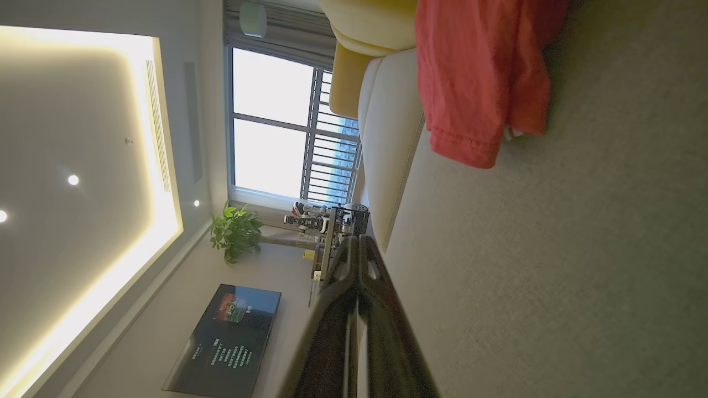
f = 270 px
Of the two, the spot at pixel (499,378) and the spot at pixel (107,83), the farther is the spot at pixel (107,83).
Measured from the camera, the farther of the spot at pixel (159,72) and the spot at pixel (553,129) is the spot at pixel (159,72).
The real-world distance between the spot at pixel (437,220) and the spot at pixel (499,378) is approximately 0.15 m.
